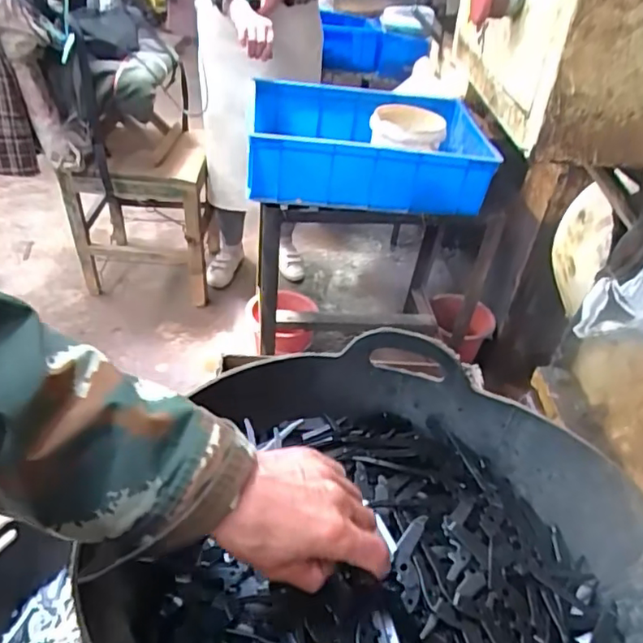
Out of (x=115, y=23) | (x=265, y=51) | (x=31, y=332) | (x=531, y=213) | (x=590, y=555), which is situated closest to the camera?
(x=31, y=332)

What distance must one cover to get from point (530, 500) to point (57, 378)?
47.1 centimetres

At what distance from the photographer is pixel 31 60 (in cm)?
163.3

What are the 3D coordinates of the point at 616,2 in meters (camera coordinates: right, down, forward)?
(0.172, -0.186, 0.337)

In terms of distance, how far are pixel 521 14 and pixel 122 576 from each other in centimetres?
52.8

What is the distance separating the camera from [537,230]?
1.588 metres

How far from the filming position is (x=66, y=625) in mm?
1113

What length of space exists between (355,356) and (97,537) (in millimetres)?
321

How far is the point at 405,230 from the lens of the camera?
2.596 m

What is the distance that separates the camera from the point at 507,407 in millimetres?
573

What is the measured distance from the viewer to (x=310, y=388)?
639 mm

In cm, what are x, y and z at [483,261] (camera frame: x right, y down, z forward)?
(38.8, -14.5, 138.6)

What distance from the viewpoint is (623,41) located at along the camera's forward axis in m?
0.350

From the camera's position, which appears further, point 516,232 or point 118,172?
point 118,172

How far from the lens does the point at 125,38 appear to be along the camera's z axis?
1.821 meters

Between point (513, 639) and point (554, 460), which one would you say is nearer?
point (513, 639)

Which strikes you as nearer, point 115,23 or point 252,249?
point 115,23

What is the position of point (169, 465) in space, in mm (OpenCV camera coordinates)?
(-94, 89, 357)

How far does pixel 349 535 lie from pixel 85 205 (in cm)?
197.4

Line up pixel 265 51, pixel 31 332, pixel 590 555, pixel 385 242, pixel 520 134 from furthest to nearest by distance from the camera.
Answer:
pixel 385 242
pixel 265 51
pixel 590 555
pixel 520 134
pixel 31 332

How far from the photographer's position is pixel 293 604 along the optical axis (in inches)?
17.42

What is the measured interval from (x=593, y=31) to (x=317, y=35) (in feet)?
5.553

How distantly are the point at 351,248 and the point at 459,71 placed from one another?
1.030 meters
